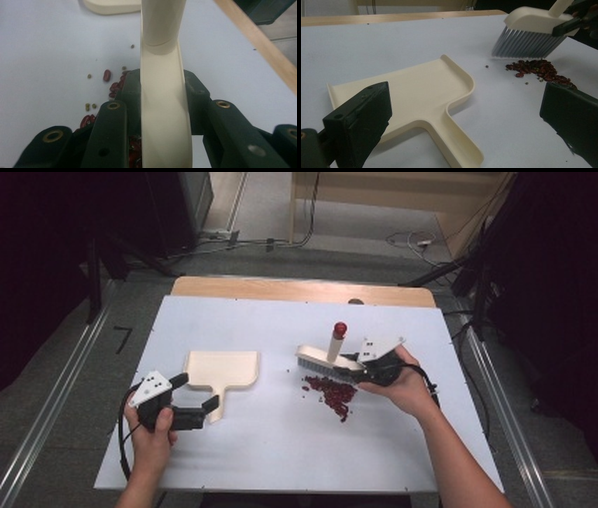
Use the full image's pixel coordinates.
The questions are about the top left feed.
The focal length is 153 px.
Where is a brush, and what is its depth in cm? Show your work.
Pixel: (165, 105)
Opposite edges: (141, 84), (184, 83)
Size in the image = √((184 - 141)² + (84 - 83)²) = 43 px
True size ≈ 2.5 cm
Depth = focal length · true size / size in the image = 153 · 2.5 / 43 = 8.9 cm
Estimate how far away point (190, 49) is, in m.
0.252
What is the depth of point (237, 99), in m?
0.220
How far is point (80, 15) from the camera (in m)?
0.237
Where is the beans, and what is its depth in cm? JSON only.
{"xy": [114, 87], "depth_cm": 18.5}
